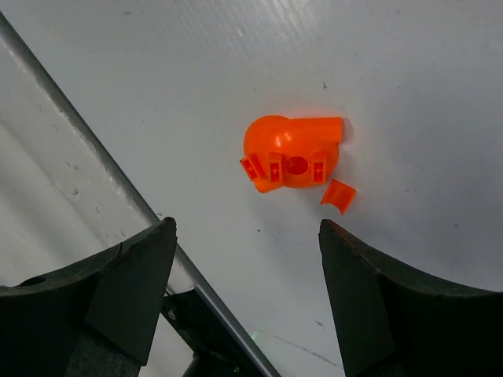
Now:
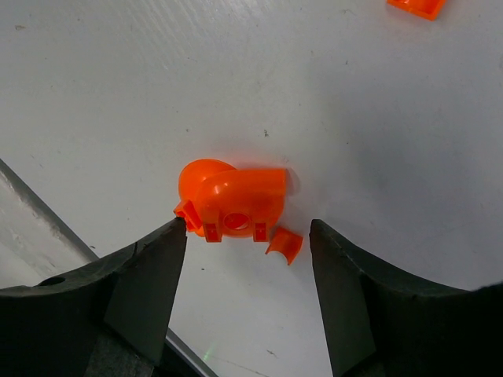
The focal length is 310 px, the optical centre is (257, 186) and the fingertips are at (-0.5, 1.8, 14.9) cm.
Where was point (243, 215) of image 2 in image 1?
[303, 159]
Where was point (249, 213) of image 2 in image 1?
[308, 156]
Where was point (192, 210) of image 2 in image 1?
[256, 160]
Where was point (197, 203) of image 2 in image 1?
[261, 152]
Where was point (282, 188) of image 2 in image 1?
[338, 134]
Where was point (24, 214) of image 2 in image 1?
[106, 184]
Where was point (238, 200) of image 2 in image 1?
[298, 144]
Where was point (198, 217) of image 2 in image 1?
[261, 166]
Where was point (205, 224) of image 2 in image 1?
[269, 166]
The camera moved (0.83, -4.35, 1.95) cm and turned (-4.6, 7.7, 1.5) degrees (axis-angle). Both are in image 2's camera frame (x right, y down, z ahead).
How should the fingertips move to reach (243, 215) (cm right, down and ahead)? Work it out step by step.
Same point in image 1: (303, 159)
Lens distortion: small
Without the rotation = (303, 159) rotated by (4.6, -7.7, -1.5) degrees = (260, 133)
Parallax in y = 133 - 215 = -82 px
Pixels from centre = 133 - 186 = -53 px
Depth = (focal length · move down - pixels from centre · move ahead) / parallax = (310 · (-4.35) - (-53) · 1.95) / (-82) = (-1348.5 - (-103.35)) / (-82) = -1245.15 / (-82) = 15.2 cm
Right of the camera = (x - centre x) · depth / focal length = (243 - 257) · 15.2 / 310 = -0.7 cm
Down from the camera = (y - centre y) · depth / focal length = (215 - 186) · 15.2 / 310 = 1.4 cm
From the fingertips = (right, down, depth) - fingertips = (-0.7, 1.4, 15.2) - (-0.5, 1.8, 14.9) = (-0.2, -0.4, 0.3) cm
Would closing now pinch that exact spot? maybe
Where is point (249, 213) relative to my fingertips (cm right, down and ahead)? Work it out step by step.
Same point in image 1: (308, 156)
Lens distortion: small
Without the rotation = (308, 156) rotated by (4.6, -7.7, -1.5) degrees = (265, 130)
Parallax in y = 130 - 213 = -83 px
Pixels from centre = 130 - 186 = -56 px
Depth = (focal length · move down - pixels from centre · move ahead) / parallax = (310 · (-4.35) - (-56) · 1.95) / (-83) = (-1348.5 - (-109.2)) / (-83) = -1239.3 / (-83) = 14.9 cm
Right of the camera = (x - centre x) · depth / focal length = (249 - 257) · 14.9 / 310 = -0.4 cm
Down from the camera = (y - centre y) · depth / focal length = (213 - 186) · 14.9 / 310 = 1.3 cm
From the fingertips = (right, down, depth) - fingertips = (-0.4, 1.3, 14.9) - (-0.5, 1.8, 14.9) = (0.1, -0.5, 0.0) cm
Would closing now pinch that exact spot? yes
